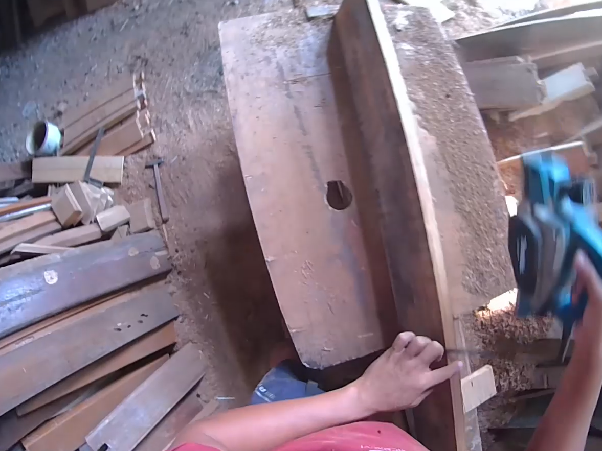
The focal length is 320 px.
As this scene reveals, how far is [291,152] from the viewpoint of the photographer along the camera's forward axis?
674 millimetres

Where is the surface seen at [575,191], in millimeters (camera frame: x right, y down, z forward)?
(338, -53, 283)

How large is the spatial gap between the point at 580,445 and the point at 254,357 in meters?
1.219

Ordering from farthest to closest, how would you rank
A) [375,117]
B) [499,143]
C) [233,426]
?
[499,143] > [375,117] > [233,426]

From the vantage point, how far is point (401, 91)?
1.656ft

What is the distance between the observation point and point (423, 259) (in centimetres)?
50.4

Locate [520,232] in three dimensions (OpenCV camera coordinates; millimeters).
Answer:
(286, 4, 343)

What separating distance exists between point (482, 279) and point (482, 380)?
269 millimetres

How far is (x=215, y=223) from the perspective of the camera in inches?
52.88

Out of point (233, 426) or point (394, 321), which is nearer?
point (233, 426)

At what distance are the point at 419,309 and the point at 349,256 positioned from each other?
0.189 metres

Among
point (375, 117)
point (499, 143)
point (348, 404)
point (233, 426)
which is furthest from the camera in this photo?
point (499, 143)

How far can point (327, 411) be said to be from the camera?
40.3 cm

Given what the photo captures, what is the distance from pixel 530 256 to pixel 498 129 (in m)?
1.050

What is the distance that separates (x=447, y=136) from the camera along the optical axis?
711 mm

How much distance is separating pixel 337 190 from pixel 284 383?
439mm

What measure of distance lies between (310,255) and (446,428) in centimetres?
45.5

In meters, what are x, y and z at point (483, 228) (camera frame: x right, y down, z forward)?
(0.448, 0.002, 0.691)

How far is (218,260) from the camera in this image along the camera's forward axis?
132.5 cm

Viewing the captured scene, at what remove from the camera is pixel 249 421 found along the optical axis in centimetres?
36.8

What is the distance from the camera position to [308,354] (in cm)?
63.0

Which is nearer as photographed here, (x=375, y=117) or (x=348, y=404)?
(x=348, y=404)
